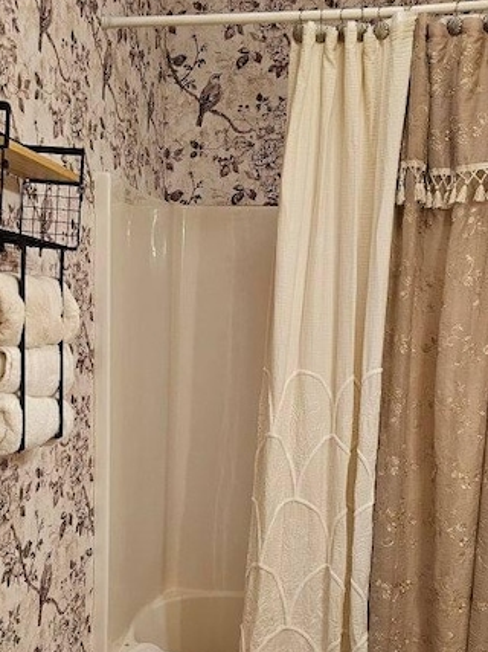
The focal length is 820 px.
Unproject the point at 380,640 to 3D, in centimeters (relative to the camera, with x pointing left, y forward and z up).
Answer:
(-36, 208, -83)

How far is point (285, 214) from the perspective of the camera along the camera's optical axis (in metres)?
2.12

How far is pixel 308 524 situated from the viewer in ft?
6.84

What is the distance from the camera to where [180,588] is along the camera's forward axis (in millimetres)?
2841

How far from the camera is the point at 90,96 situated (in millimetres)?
2186

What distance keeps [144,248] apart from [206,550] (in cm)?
108

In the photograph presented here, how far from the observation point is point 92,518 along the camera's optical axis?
7.31 ft

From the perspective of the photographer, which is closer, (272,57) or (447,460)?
(447,460)

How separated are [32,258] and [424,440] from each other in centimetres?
108

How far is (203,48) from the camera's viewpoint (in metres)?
2.86

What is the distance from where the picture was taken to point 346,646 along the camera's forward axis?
2106mm

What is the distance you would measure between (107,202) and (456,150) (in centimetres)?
90

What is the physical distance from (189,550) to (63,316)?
1437mm

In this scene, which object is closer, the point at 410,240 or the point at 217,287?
the point at 410,240

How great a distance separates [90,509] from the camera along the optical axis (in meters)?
2.22

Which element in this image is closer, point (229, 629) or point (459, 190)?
point (459, 190)

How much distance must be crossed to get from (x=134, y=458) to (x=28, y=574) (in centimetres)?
72

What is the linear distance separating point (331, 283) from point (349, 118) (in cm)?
41

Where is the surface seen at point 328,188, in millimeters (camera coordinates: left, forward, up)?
(-215, 2125, 342)

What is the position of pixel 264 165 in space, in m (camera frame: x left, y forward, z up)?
(-0.07, 2.82, 0.53)

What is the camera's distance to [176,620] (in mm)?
2754
